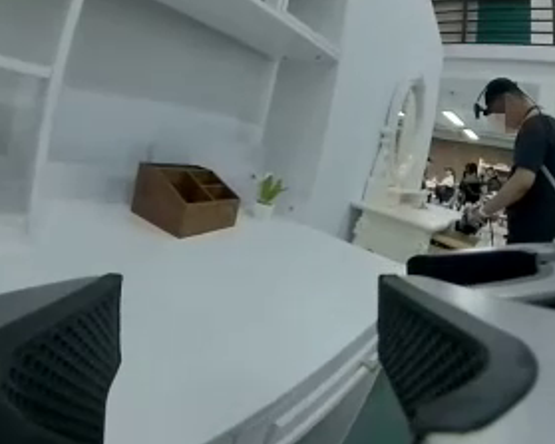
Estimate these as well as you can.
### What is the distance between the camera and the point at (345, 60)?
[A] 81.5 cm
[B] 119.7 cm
A

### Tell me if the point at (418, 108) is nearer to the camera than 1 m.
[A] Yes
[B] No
B

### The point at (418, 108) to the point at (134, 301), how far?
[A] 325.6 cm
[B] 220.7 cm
B

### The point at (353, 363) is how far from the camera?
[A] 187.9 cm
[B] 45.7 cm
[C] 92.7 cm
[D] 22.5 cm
B

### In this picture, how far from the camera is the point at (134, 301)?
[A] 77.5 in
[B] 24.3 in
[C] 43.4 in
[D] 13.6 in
D

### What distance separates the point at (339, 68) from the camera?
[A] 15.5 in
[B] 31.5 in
B

